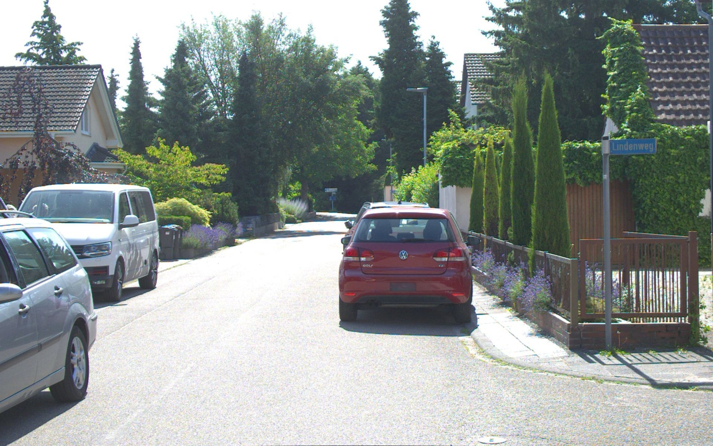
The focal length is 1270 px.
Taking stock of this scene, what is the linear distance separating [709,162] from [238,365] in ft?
57.2

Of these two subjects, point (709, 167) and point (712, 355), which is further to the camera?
point (709, 167)

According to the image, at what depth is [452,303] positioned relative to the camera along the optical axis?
633 inches

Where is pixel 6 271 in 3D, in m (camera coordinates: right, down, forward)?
(-2.58, 0.39, 9.44)

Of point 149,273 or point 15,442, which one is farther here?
point 149,273

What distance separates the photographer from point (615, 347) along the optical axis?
13011mm

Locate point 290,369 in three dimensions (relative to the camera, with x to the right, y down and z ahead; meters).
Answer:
(-0.59, 1.40, 11.91)

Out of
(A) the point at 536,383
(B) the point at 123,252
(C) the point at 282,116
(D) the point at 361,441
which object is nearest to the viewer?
(D) the point at 361,441

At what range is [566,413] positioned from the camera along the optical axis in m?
9.44

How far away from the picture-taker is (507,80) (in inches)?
2631

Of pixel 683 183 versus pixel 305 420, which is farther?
pixel 683 183

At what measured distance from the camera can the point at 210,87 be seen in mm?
60694

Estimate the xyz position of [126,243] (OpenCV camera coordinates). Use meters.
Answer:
(-3.70, 0.41, 20.63)

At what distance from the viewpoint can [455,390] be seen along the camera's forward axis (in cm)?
1076

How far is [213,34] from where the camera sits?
6578 cm

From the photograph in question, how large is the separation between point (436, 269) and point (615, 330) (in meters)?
3.49

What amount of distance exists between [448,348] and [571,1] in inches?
1692

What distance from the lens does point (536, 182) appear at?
1797 centimetres

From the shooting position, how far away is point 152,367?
40.1 ft

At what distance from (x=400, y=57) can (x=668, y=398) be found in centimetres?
5875

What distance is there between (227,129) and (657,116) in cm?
3656

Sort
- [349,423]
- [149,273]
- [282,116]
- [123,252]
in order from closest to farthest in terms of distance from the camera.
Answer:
[349,423]
[123,252]
[149,273]
[282,116]

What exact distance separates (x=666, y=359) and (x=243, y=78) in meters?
51.8
